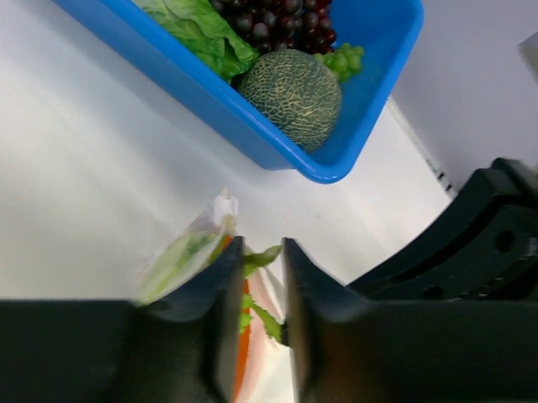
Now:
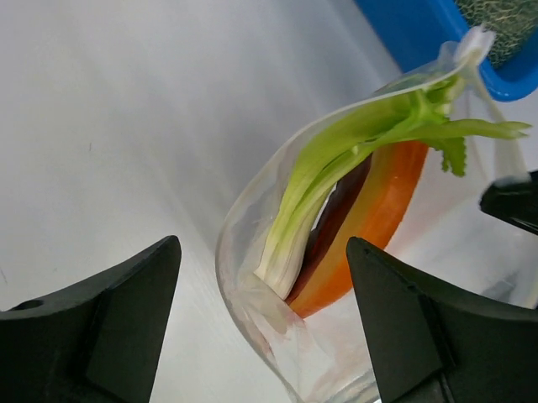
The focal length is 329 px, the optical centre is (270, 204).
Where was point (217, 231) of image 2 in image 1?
hidden
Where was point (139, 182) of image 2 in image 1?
out of view
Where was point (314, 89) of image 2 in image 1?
[162, 197]
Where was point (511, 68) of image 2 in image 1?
[331, 146]
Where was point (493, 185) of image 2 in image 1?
moved
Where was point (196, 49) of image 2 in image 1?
[9, 197]
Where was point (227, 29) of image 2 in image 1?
[43, 165]
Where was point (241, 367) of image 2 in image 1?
out of view
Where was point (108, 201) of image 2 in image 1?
out of view
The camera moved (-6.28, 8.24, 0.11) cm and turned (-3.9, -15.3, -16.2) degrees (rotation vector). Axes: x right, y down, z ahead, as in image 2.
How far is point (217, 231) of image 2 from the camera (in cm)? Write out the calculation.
In image 1: hidden, so can't triangulate
Depth by eye ~ 36.6 cm
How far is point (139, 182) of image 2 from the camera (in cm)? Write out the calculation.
In image 1: out of view, so can't triangulate
Depth by eye ~ 34.7 cm
